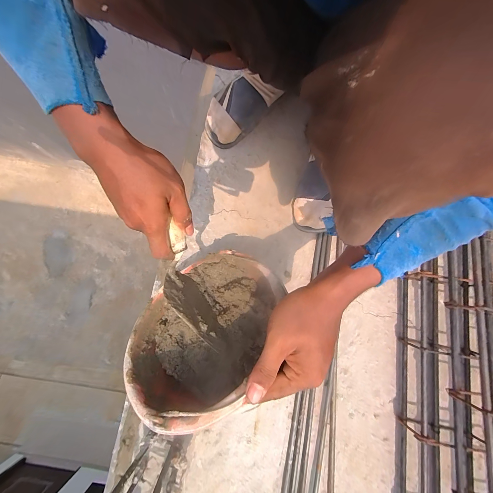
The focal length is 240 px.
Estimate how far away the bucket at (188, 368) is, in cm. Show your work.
Opposite edges: (232, 251), (162, 434)
Physical size ≈ 27.4 cm
Size in pixels = √((232 - 162)² + (434 - 251)²) = 196 px
Distance from the camera = focal length × physical size / size in pixels = 240 × 27.4 / 196 = 33.6 cm
